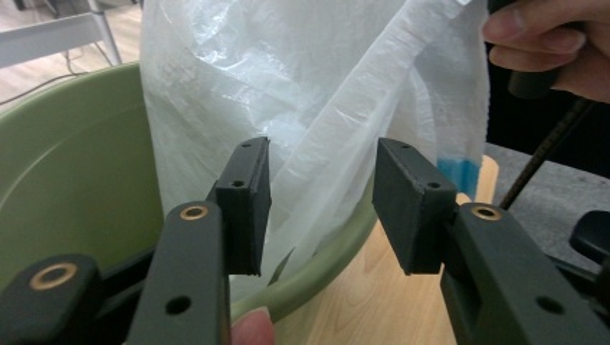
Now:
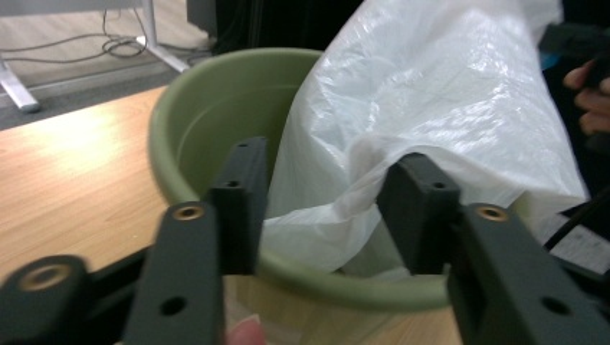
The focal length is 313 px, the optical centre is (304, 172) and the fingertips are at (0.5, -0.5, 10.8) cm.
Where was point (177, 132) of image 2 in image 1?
[8, 175]
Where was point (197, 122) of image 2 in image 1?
[44, 161]
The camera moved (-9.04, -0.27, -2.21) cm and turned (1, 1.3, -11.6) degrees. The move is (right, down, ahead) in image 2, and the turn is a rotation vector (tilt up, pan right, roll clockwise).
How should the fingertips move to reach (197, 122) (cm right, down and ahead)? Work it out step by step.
In image 1: (44, 161)
Lens distortion: small
With the camera's turn undone = (44, 161) rotated by (-1, -1.3, 11.6) degrees = (39, 113)
Parallax in x = 39 - 197 = -158 px
Pixels from centre = 39 - 304 = -265 px
Depth = (focal length · move right - pixels from centre · move ahead) / parallax = (313 · (-9.04) - (-265) · (-2.21)) / (-158) = (-2829.52 - 585.65) / (-158) = -3415.17 / (-158) = 21.6 cm
Right of the camera = (x - centre x) · depth / focal length = (197 - 304) · 21.6 / 313 = -7.4 cm
Down from the camera = (y - centre y) · depth / focal length = (122 - 172) · 21.6 / 313 = -3.5 cm
Offset = (right, down, depth) - fingertips = (-7.4, -3.5, 21.6) - (0.5, -0.5, 10.8) = (-7.9, -3.0, 10.8) cm
Between the fingers? no
